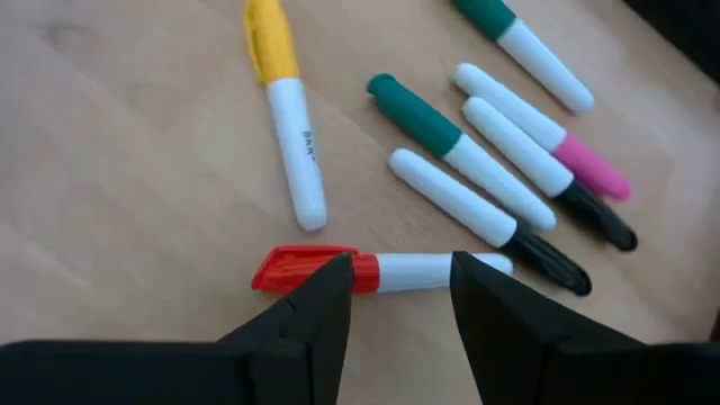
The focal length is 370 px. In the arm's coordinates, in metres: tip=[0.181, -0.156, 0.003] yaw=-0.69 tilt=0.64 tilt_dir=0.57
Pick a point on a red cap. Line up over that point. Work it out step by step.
Red cap: at (365, 273)
Spot straight below the gripper: (384, 268)
Offset right in the picture ~ -0.007 m
Offset up in the picture ~ -0.002 m
Picture right, in the arm's axes = (cos(yaw), sin(yaw)) = (cos(-0.69), sin(-0.69)) = (0.771, -0.637)
Picture up, in the arm's axes = (-sin(yaw), cos(yaw)) = (0.637, 0.771)
Move = offset right * picture right + offset up * picture up = -0.007 * (0.771, -0.637) + (-0.002) * (0.637, 0.771) = (-0.007, 0.003) m
Goal = tip + move = (0.181, -0.156) + (-0.007, 0.003) = (0.174, -0.153) m
Length of the move = sqrt((-0.007)**2 + 0.003**2) = 0.008 m
Already lined up (within 0.02 m)? 0.008 < 0.02, so yes
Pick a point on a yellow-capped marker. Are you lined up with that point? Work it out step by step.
Yellow-capped marker: at (286, 134)
Spot straight below the gripper: (384, 268)
Offset right in the picture ~ -0.034 m
Offset up in the picture ~ 0.046 m
Picture right, in the arm's axes = (cos(yaw), sin(yaw)) = (cos(-0.69), sin(-0.69)) = (0.771, -0.637)
Picture up, in the arm's axes = (-sin(yaw), cos(yaw)) = (0.637, 0.771)
Move = offset right * picture right + offset up * picture up = -0.034 * (0.771, -0.637) + 0.046 * (0.637, 0.771) = (0.003, 0.057) m
Goal = tip + move = (0.181, -0.156) + (0.003, 0.057) = (0.184, -0.099) m
Length of the move = sqrt(0.003**2 + 0.057**2) = 0.057 m
Lined up (within 0.02 m)? 0.057 >= 0.02, so no
